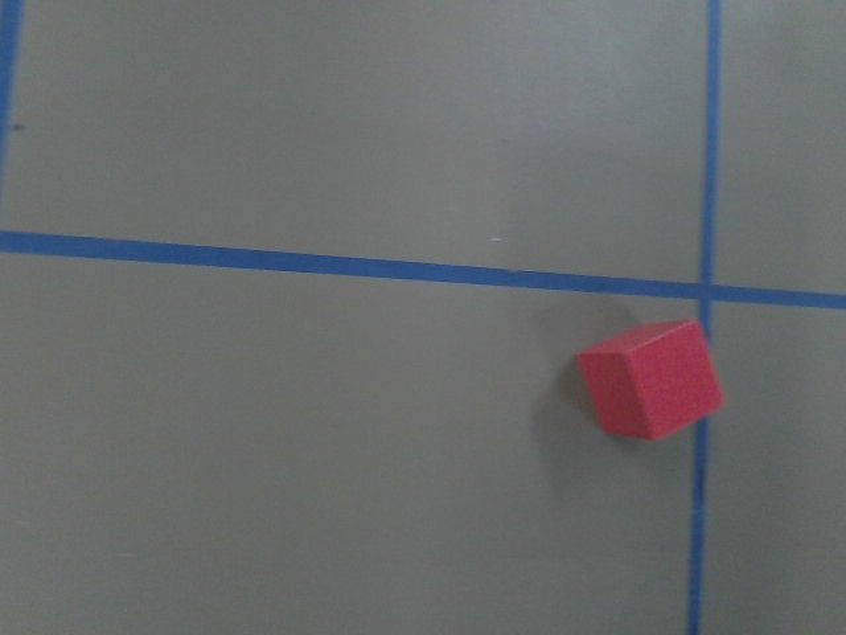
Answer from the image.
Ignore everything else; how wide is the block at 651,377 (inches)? Approximately 2.7 inches.
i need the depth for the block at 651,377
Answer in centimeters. Approximately 32.8 centimeters.
